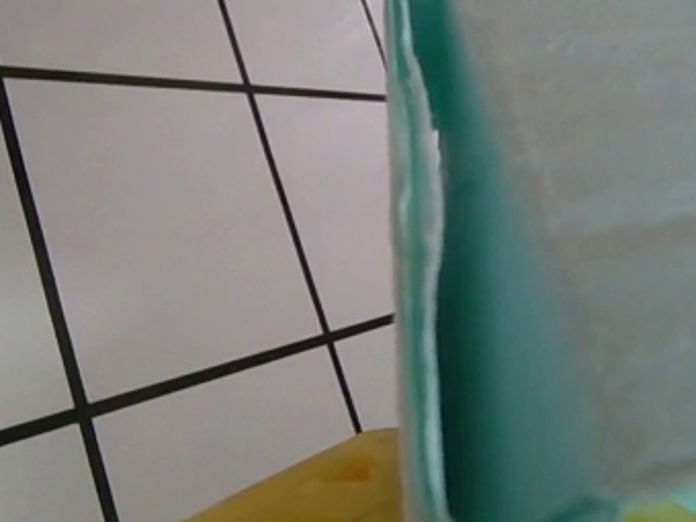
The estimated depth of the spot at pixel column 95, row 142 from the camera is 10.0 inches.
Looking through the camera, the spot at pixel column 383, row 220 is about 13.8 inches away.
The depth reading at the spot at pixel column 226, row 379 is 10.3 inches.
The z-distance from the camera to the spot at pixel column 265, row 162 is 12.1 inches.
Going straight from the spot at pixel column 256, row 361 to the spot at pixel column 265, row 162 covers 3.0 inches.
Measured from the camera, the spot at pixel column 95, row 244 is 9.6 inches away.
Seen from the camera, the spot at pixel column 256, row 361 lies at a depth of 10.8 inches.
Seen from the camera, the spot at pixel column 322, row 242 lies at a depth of 12.5 inches.
